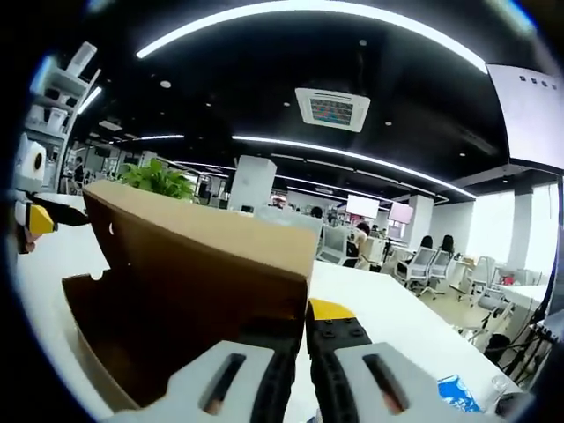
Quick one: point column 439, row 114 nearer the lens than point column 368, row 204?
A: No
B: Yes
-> B
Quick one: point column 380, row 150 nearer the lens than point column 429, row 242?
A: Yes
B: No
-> B
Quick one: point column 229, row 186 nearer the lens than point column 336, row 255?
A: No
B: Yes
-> A
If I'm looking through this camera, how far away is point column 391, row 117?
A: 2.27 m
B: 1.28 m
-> A
